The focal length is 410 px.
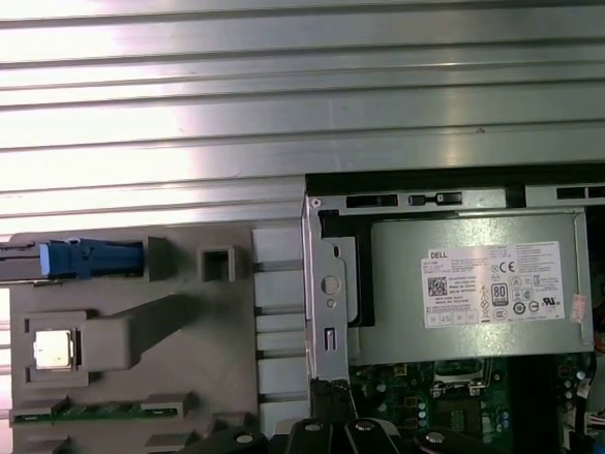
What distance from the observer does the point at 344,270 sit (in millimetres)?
204

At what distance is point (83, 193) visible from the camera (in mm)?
376

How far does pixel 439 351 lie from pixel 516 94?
0.289 m

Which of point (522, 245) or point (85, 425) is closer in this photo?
point (522, 245)

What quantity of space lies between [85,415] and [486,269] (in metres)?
0.334

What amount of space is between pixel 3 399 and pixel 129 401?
0.383 feet

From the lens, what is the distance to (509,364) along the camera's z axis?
1.158 ft

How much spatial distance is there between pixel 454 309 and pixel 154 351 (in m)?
0.267

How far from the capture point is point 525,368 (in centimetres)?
35.2

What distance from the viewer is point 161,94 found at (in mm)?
382

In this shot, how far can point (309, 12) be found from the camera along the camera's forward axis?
38.7cm

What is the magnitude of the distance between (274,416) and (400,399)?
0.113 metres

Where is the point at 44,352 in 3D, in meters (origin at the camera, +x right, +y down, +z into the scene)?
(-0.221, 0.107, 0.347)

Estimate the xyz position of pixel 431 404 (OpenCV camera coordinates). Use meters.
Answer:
(0.112, 0.155, 0.349)

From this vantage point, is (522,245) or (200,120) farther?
(200,120)

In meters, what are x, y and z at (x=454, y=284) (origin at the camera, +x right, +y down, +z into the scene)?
(0.082, 0.031, 0.217)

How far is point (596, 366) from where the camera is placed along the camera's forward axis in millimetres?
346

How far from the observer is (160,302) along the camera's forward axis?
316 millimetres

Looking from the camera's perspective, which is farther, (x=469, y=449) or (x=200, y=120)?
(x=200, y=120)

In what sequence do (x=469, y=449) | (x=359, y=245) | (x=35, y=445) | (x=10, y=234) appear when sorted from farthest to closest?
(x=10, y=234), (x=35, y=445), (x=359, y=245), (x=469, y=449)

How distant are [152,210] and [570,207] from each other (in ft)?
1.060

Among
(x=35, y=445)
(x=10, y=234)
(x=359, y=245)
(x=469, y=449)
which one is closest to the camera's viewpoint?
(x=469, y=449)

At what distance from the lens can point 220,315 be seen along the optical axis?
0.365m
